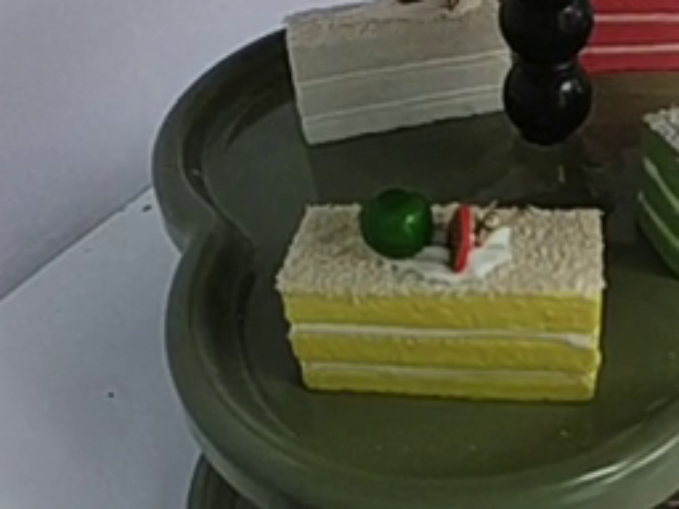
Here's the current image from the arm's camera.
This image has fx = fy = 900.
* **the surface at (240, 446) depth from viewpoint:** 18.6 centimeters
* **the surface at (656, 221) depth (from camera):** 21.3 centimeters
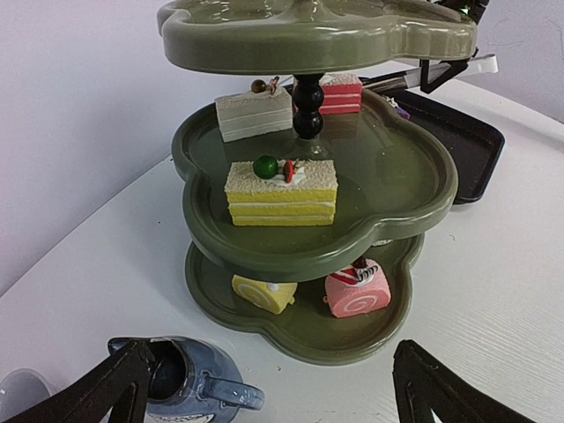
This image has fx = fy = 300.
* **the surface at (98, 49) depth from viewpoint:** 34.2 centimeters
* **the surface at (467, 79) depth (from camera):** 64.7 centimeters
